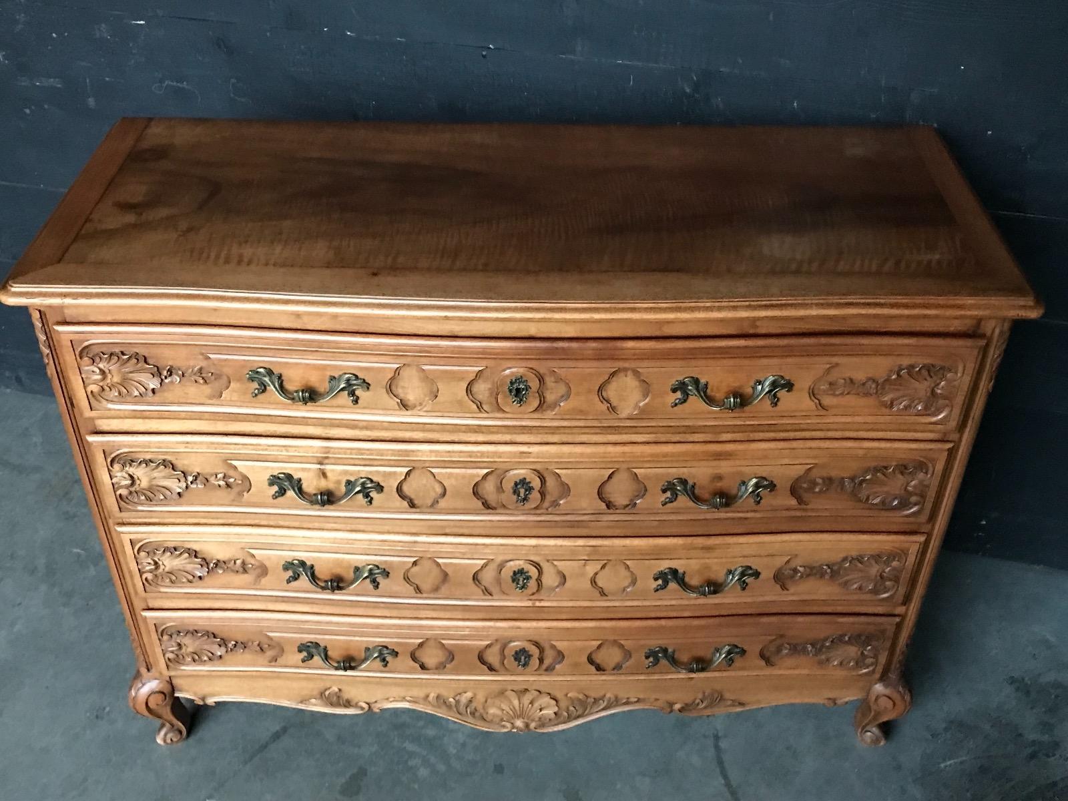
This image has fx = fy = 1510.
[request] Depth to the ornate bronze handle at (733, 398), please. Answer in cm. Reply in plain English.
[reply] Around 190 cm.
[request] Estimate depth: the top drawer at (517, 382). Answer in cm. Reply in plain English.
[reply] It's about 189 cm away.
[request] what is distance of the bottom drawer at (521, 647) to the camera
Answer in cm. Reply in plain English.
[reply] The bottom drawer at (521, 647) sits about 216 cm away.
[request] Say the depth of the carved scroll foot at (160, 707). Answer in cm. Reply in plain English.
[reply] The depth is 225 cm.
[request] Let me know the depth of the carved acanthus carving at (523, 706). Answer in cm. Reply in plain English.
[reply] Around 223 cm.
